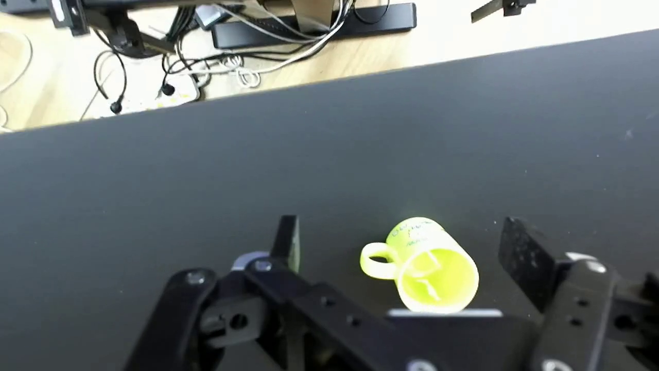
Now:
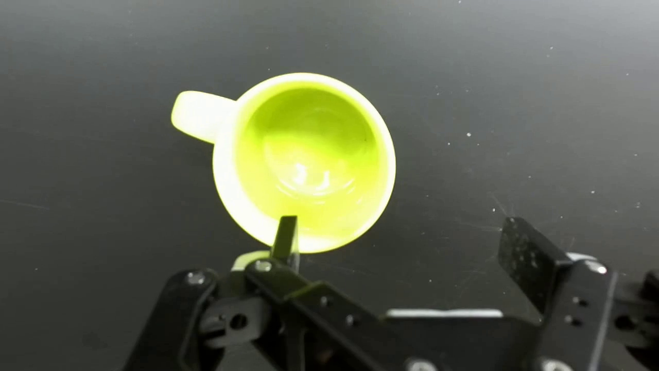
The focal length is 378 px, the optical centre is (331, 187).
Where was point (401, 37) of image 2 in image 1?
[449, 185]
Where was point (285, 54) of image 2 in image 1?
[391, 209]
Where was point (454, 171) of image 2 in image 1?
[494, 241]
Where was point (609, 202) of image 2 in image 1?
[581, 233]
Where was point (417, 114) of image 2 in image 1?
[467, 218]
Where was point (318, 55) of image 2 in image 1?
[408, 204]
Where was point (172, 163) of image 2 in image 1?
[342, 278]
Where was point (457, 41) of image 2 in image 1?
[478, 179]
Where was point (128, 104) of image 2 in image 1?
[314, 255]
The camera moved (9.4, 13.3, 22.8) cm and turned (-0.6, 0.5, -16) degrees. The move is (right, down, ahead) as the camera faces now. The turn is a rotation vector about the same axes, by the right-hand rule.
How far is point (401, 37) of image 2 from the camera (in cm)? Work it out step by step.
Same point in image 1: (449, 185)
Lens distortion: small
Without the rotation = (449, 185) rotated by (0.6, -0.5, 16) degrees = (442, 213)
Disparity in y = 213 − 37 = 176 px
Pixels from centre = 213 − 187 = 26 px
Depth = (focal length × move down − pixels from centre × move ahead) / disparity = (378 × 13.3 − 26 × 22.8) / 176 = (5027.4 − 592.8) / 176 = 4434.6 / 176 = 25.2 cm
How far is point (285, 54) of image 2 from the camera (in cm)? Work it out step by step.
Same point in image 1: (391, 209)
Lens distortion: small
Without the rotation = (391, 209) rotated by (0.6, -0.5, 16) degrees = (380, 220)
Disparity in y = 220 − 54 = 166 px
Pixels from centre = 220 − 187 = 33 px
Depth = (focal length × move down − pixels from centre × move ahead) / disparity = (378 × 13.3 − 33 × 22.8) / 166 = (5027.4 − 752.4) / 166 = 4275 / 166 = 25.8 cm
